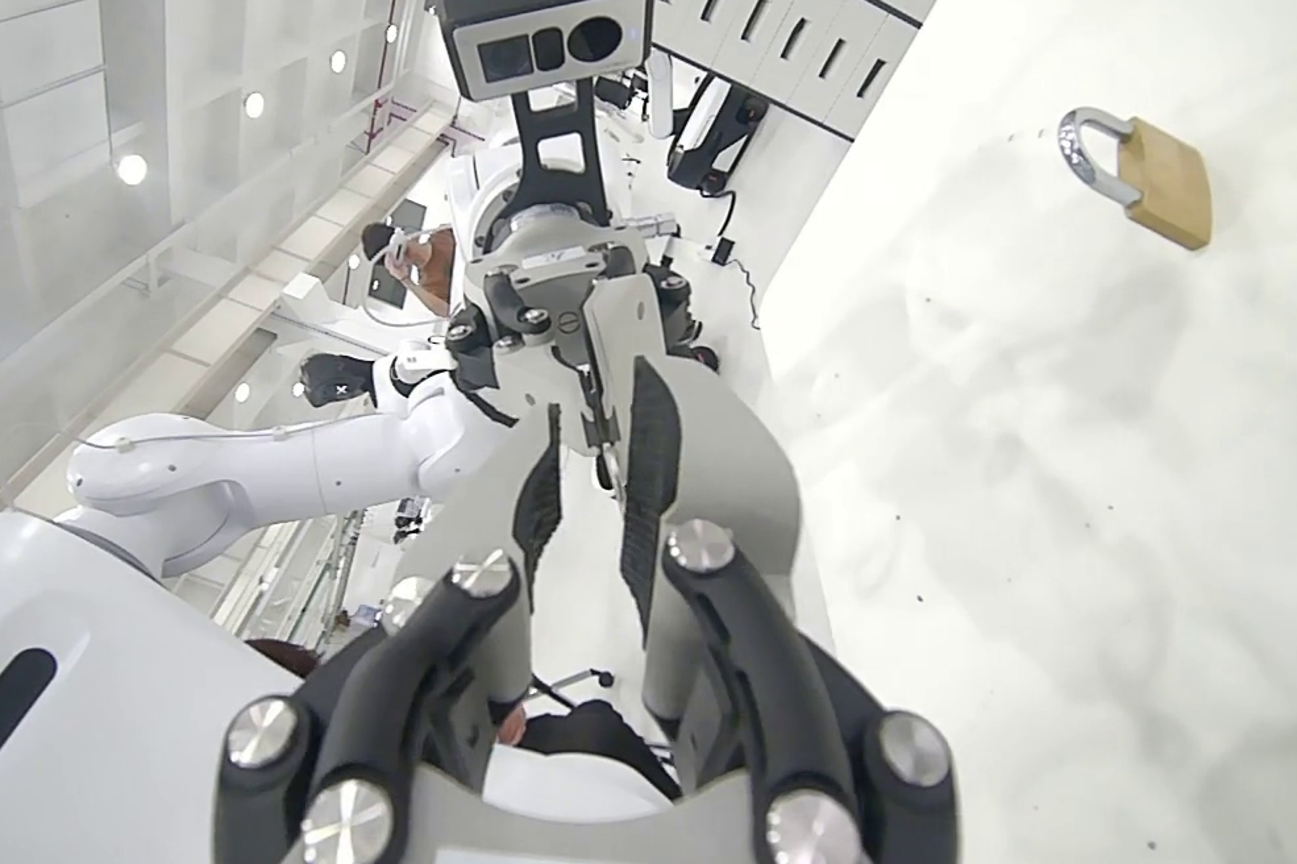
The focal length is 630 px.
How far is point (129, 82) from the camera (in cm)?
375.1
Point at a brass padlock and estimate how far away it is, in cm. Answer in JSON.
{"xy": [1150, 175], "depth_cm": 22.1}
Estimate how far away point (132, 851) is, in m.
0.321
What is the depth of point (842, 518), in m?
0.388
